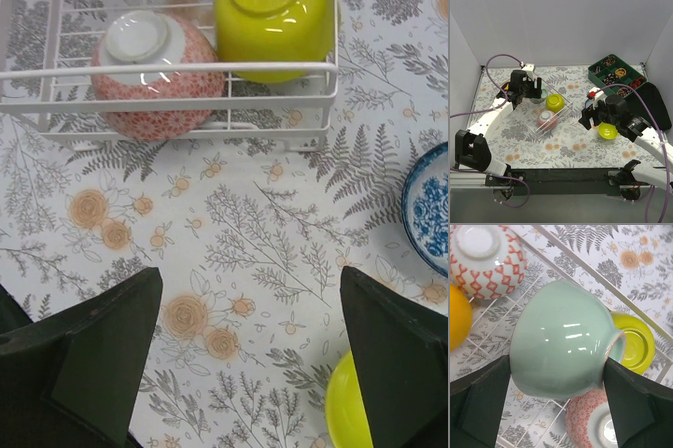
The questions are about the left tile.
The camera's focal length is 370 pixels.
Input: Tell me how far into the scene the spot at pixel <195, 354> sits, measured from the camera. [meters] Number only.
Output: 0.336
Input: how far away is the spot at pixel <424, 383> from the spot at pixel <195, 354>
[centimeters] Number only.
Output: 28.5
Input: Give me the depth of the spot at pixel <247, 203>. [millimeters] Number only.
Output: 353
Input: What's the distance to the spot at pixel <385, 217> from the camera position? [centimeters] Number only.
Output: 32.9
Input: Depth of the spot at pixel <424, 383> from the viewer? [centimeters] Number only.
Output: 7.3
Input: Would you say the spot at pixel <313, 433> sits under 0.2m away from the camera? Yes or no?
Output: No
